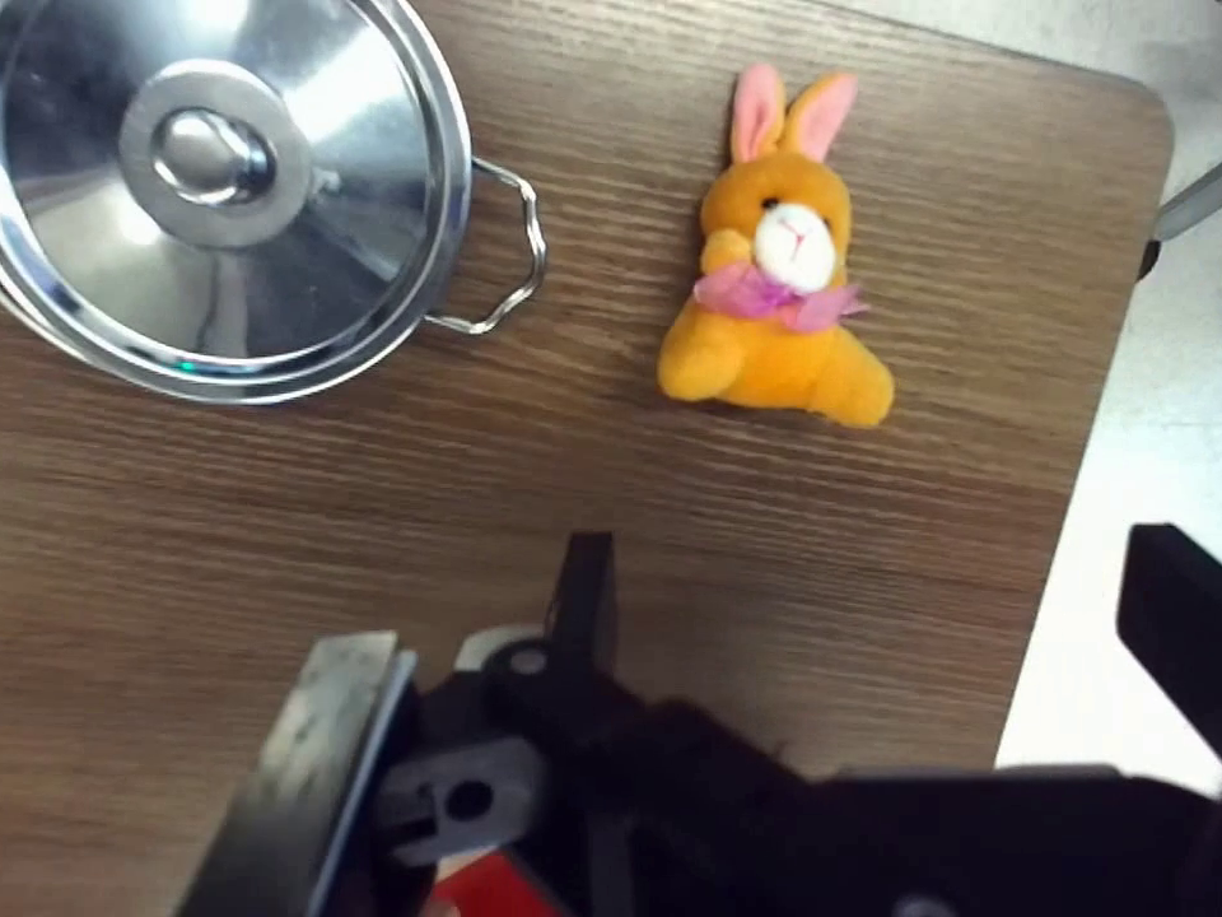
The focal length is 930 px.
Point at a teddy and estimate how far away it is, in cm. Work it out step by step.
Pixel: (779, 336)
Edge pixels: (771, 410), (822, 75)
Apparent size = √((822 − 771)² + (410 − 75)²) = 339 px
Actual size ≈ 8.2 cm
Depth = focal length × actual size ÷ apparent size = 930 × 8.2 ÷ 339 = 22.5 cm
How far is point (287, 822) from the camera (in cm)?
8.4
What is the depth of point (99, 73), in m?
0.18
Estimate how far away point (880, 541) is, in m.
0.26
